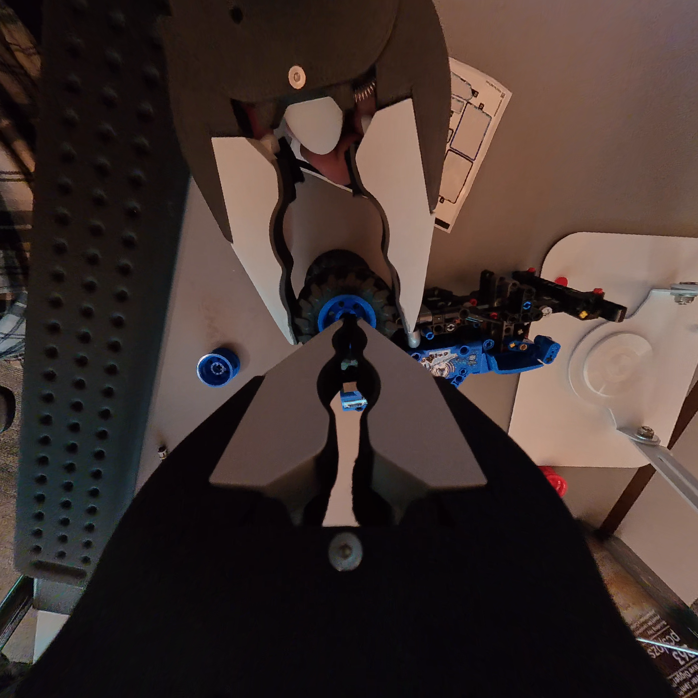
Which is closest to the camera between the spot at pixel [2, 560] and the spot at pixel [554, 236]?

the spot at pixel [554, 236]

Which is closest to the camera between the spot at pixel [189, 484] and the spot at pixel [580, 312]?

the spot at pixel [189, 484]

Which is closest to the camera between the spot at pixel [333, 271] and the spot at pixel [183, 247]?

the spot at pixel [333, 271]

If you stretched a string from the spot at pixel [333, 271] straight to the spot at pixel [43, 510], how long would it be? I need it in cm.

approximately 36.9cm

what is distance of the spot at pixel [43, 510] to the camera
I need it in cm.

approximately 28.0cm

